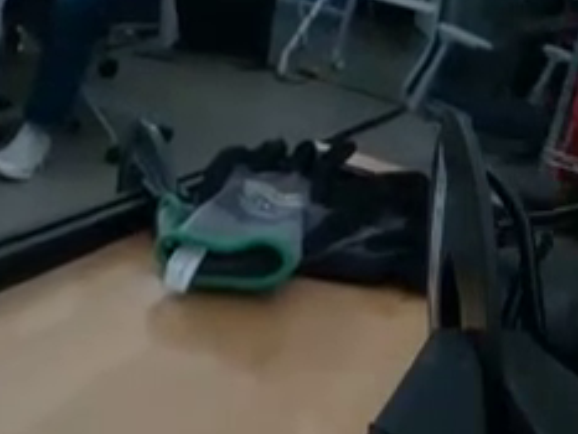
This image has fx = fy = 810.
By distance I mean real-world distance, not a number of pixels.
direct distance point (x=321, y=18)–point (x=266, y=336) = 4.752 meters
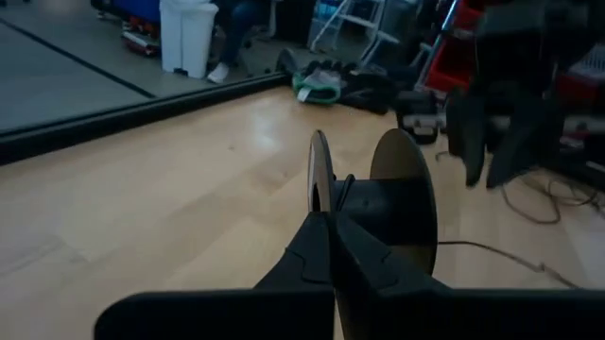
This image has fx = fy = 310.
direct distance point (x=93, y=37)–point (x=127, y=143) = 3.444 meters
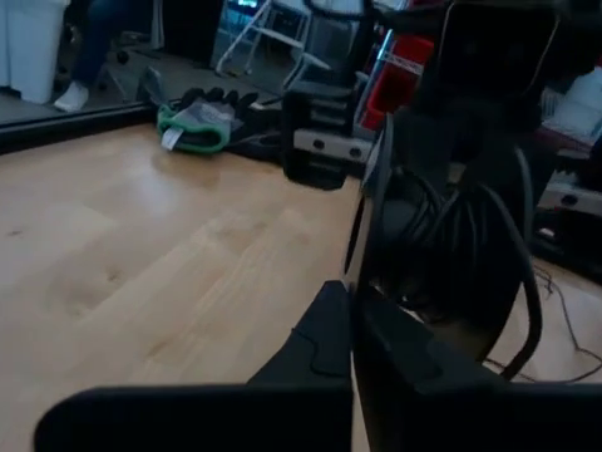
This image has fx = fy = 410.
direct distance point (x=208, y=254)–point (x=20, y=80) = 2.646 meters
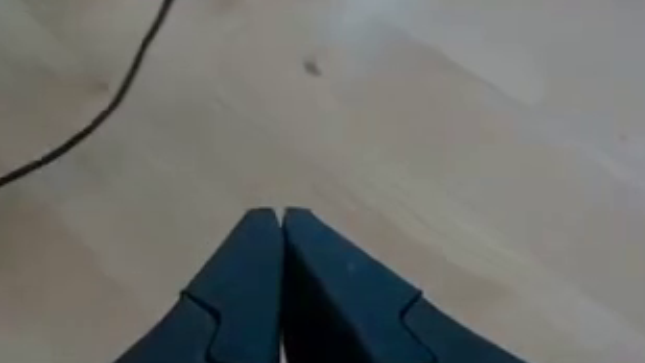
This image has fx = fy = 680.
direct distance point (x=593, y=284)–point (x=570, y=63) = 0.080 meters
